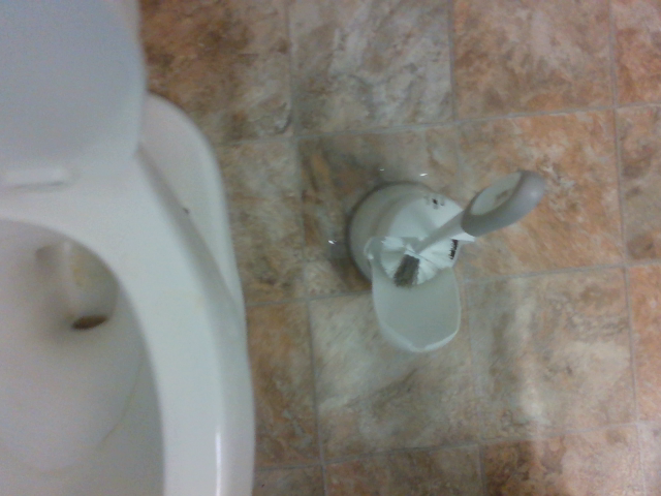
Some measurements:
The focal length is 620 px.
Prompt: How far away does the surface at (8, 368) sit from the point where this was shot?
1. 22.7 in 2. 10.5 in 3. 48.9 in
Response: 1.

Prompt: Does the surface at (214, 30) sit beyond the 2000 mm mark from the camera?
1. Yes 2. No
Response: 2.

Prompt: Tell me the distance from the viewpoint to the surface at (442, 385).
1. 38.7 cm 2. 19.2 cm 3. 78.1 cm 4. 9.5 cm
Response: 3.

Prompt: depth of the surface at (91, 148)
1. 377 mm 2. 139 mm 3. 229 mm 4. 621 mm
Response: 1.

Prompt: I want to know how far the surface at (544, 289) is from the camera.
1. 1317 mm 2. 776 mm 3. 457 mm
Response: 2.

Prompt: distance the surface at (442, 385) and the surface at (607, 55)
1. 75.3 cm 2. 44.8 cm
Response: 2.

